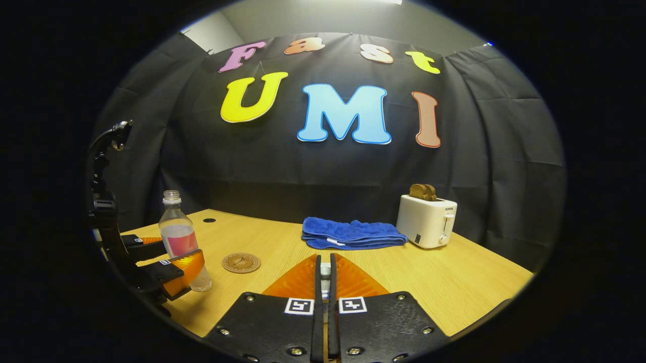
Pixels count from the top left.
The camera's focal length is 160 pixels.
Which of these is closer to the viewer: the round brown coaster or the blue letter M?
round brown coaster
